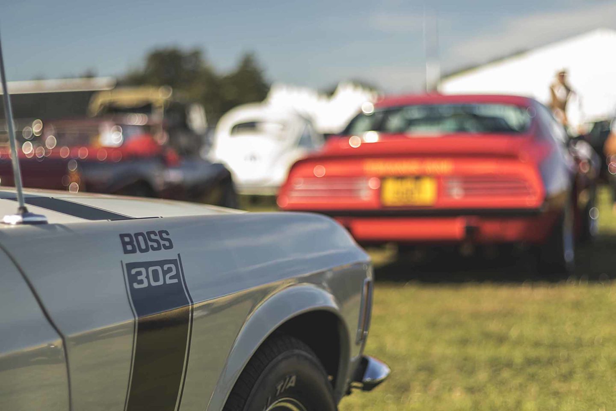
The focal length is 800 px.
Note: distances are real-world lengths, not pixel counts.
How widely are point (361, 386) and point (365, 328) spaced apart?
21 cm

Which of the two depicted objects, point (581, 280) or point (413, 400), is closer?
point (413, 400)

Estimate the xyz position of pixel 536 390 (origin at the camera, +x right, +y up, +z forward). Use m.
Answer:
(0.99, -0.80, 3.48)

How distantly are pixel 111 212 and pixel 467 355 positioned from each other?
9.06ft

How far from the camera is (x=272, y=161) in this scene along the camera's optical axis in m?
13.3

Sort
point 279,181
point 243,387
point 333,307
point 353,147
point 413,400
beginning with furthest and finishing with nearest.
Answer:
point 279,181 → point 353,147 → point 413,400 → point 333,307 → point 243,387

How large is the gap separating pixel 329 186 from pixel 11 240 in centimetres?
424

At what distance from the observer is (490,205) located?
5234mm

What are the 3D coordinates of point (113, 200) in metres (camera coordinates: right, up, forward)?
(-0.46, 0.01, 1.91)

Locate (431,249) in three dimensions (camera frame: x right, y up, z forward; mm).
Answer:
(1211, -435, 7898)

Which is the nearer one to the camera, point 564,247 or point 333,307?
point 333,307

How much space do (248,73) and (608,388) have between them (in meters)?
76.3

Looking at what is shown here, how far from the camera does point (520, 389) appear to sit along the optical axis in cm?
351

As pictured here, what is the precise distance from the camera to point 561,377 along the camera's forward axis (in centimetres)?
365

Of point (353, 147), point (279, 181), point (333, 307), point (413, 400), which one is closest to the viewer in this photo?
point (333, 307)

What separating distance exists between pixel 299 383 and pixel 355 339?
19.1 inches

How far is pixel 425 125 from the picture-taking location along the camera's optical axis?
6.39 m

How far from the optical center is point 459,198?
5.27 m

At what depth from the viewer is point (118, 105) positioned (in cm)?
2478

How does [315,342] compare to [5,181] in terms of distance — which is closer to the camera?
[315,342]

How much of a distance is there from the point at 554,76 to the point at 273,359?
989cm

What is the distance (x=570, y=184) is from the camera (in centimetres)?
609

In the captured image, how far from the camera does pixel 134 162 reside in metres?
7.76
